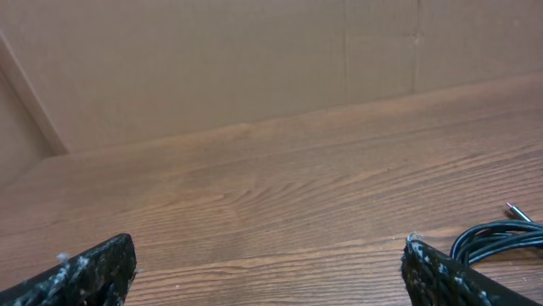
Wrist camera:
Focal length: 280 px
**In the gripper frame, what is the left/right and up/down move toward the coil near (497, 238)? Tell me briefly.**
Move 20.7 centimeters to the right and 10.8 centimeters down.

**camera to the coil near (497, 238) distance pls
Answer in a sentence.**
The coil near (497, 238) lies at roughly 25.0 centimeters from the camera.

